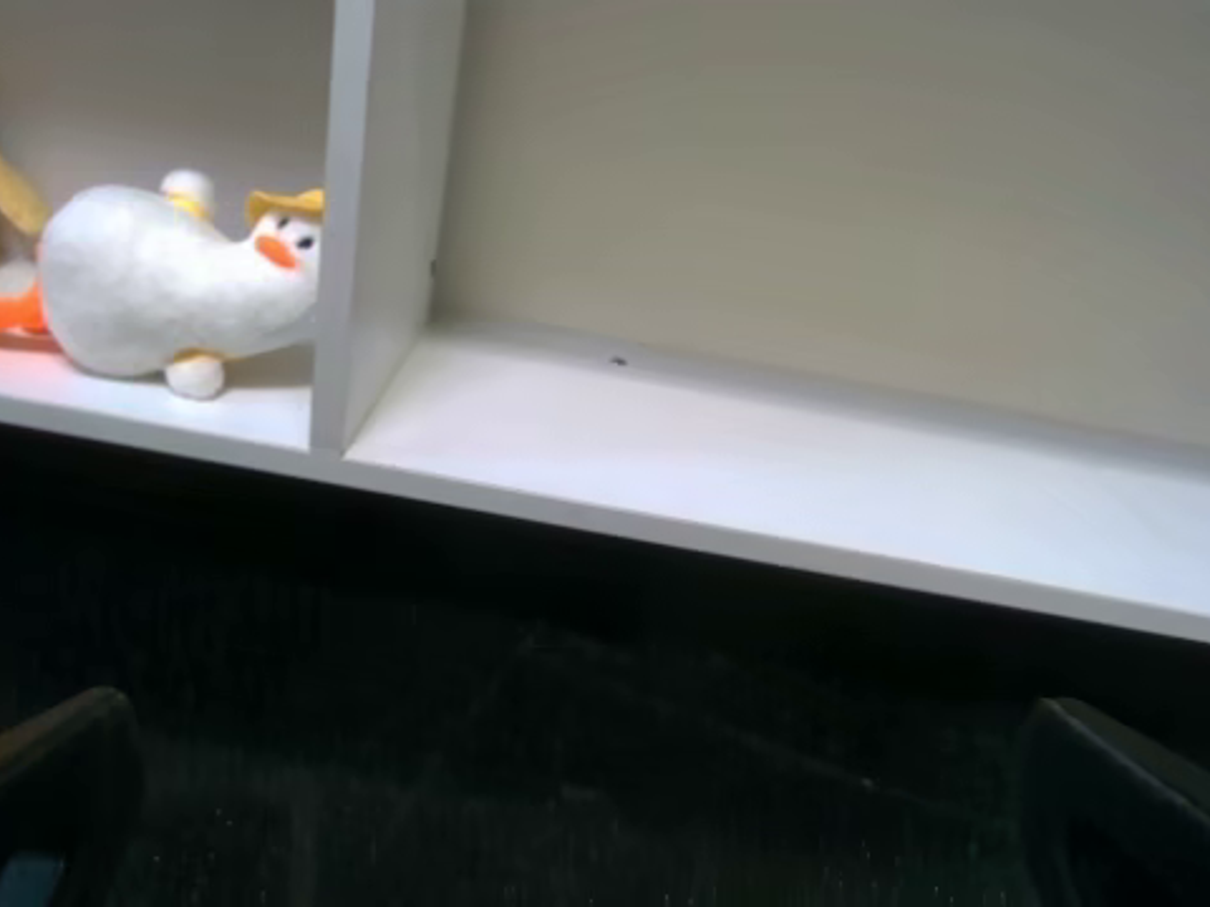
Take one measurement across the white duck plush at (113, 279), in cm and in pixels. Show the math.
True size ≈ 7.5 cm
Edge pixels: (100, 374), (127, 187)
Apparent size = √((127 - 100)² + (374 - 187)²) = 189 px
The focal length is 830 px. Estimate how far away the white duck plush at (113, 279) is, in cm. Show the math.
Distance = focal length × true size / apparent size = 830 × 7.5 / 189 = 32.9 cm
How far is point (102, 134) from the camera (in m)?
0.426
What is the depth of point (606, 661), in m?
0.368
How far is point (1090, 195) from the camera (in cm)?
44.7
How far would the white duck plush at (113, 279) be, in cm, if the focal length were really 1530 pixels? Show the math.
Distance = focal length × true size / apparent size = 1530 × 7.5 / 189 = 60.7 cm
